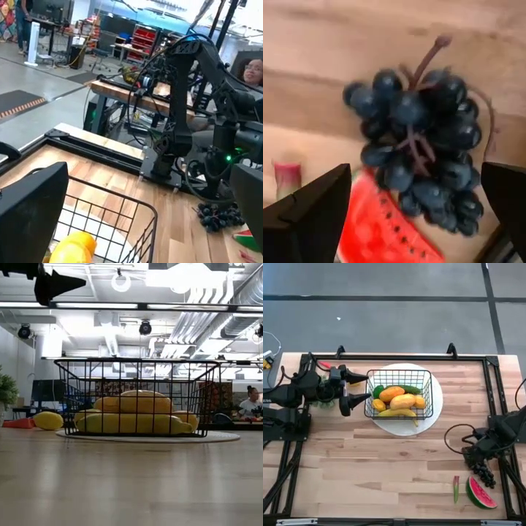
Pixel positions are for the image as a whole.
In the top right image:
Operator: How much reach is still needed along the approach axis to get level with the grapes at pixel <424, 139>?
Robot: 3.4 centimeters
